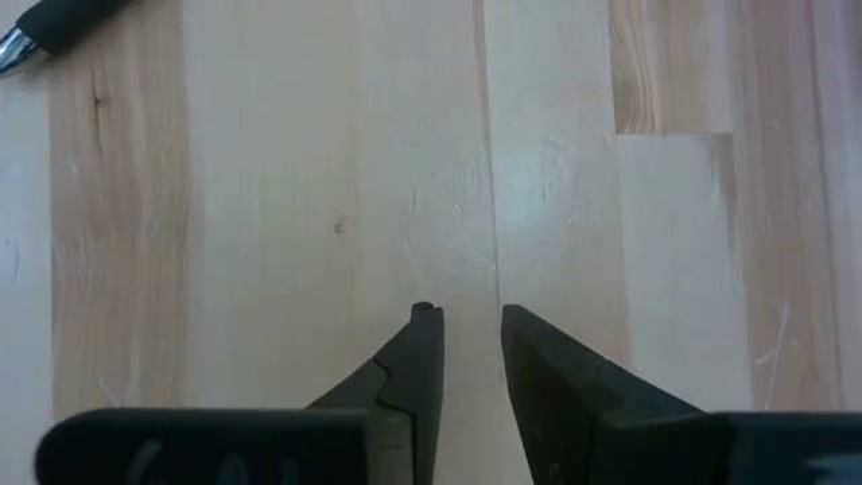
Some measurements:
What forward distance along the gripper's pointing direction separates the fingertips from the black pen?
Around 1.6 inches to go.
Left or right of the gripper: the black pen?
It's left for the black pen.
